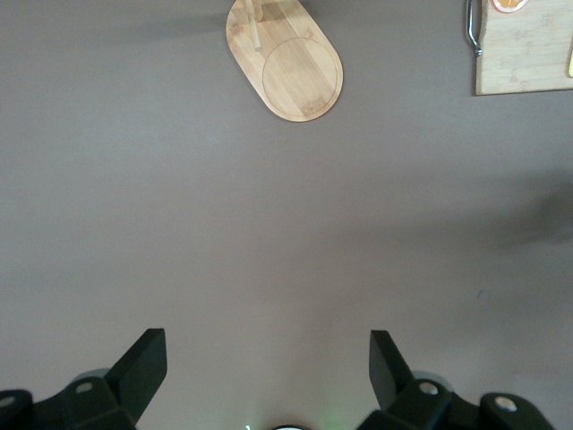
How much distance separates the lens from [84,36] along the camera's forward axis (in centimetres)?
55.1

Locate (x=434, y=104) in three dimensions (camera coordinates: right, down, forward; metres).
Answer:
(0.239, -0.188, 0.568)

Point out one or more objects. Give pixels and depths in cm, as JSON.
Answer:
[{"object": "board", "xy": [528, 53], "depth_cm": 53.6}]

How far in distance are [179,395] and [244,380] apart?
13.6 cm

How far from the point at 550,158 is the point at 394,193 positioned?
269 mm

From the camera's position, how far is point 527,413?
0.09m

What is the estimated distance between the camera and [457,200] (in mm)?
599

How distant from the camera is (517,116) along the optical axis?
57.0 centimetres

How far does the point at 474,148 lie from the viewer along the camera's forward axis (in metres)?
0.58

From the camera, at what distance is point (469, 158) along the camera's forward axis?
1.918ft

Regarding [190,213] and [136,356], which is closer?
[136,356]

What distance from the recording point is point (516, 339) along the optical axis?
653 mm

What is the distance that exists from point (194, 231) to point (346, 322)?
326 mm

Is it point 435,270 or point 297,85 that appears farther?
point 435,270

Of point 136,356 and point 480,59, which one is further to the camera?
point 480,59

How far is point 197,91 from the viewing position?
56.7cm

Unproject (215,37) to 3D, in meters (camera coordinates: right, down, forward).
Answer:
(-0.118, -0.290, 0.550)

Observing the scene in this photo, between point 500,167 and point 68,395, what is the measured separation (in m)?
0.66
